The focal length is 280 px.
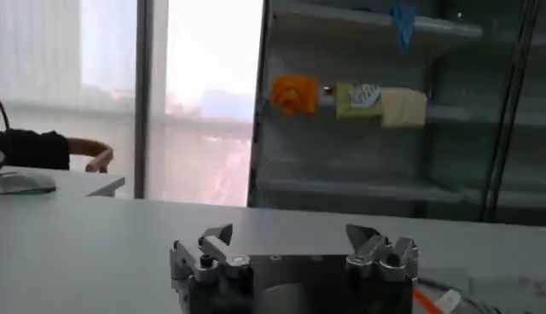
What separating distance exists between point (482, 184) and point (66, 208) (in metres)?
1.388

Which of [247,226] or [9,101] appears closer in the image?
[247,226]

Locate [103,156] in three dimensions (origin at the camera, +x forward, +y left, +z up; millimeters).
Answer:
(1326, 807, 19)

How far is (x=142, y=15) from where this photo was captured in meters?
1.611

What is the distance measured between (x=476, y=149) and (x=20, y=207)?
1.486m

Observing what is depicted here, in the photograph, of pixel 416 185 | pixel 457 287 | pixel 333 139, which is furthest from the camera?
pixel 333 139

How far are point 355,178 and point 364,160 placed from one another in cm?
29.1

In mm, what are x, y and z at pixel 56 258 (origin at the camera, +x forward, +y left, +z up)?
(363, 282, -127)

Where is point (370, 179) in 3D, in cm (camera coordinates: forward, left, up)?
(133.3, -45.9, -9.0)

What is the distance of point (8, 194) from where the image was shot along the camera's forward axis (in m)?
0.565

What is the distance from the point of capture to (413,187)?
1.272 m

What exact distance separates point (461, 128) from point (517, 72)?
0.303 metres

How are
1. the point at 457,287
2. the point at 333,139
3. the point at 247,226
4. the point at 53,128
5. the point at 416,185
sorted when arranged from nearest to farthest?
1. the point at 457,287
2. the point at 247,226
3. the point at 416,185
4. the point at 333,139
5. the point at 53,128

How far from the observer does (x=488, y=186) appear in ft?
3.670

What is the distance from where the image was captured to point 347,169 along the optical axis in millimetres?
1518

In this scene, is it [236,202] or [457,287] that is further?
[236,202]

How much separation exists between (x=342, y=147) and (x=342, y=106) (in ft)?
1.506

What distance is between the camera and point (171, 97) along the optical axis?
167.8 centimetres

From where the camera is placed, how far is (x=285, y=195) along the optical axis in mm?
1531

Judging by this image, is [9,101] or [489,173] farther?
[9,101]

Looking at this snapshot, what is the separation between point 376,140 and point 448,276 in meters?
1.231

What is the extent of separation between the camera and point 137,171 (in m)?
1.723

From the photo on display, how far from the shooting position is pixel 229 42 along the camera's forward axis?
1620 mm
